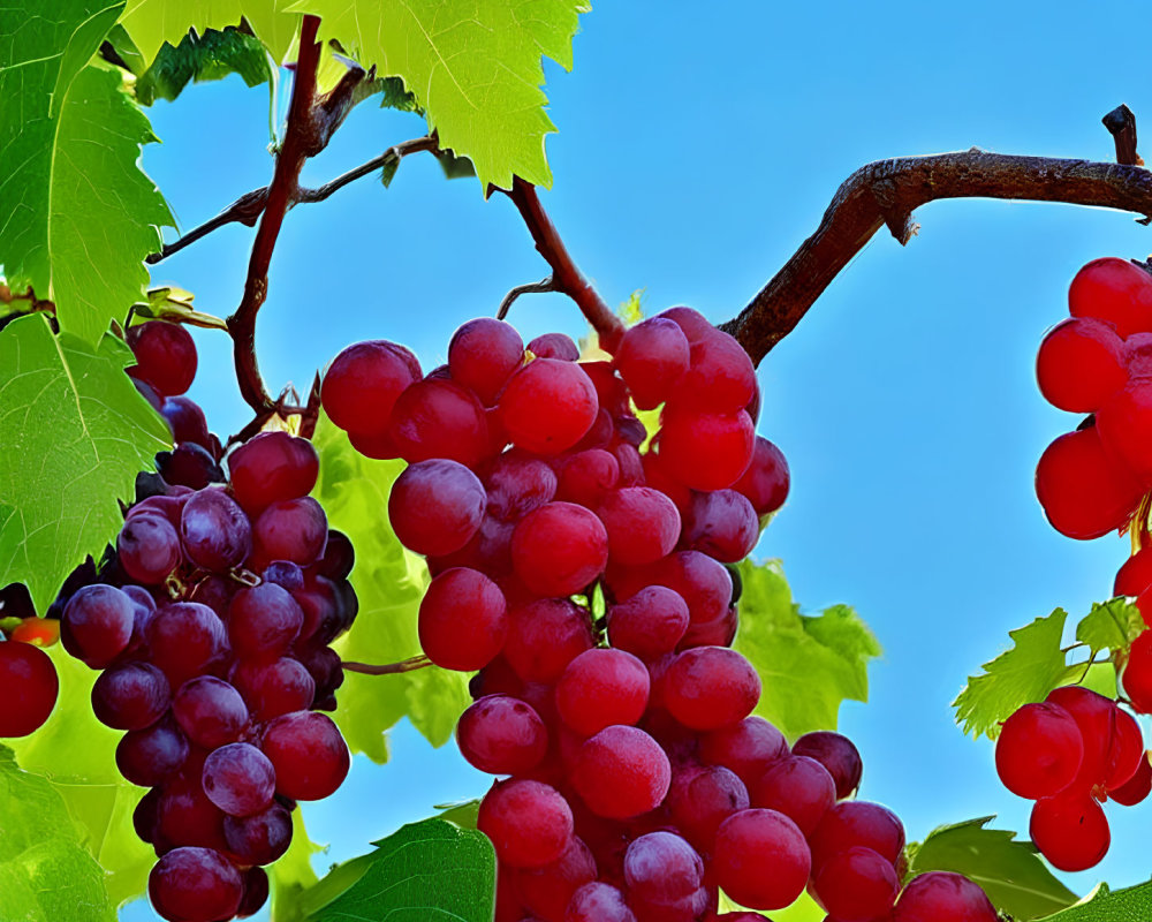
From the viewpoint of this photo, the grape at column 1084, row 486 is 40.1 cm away.
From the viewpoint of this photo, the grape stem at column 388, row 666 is 46.0 cm away.
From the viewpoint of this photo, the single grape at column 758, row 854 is 38.3 cm away.
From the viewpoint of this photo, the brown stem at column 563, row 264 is 44.3 cm away.
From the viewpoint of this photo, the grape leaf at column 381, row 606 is 50.5 cm away.
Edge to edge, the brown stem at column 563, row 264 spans 0.5 cm.
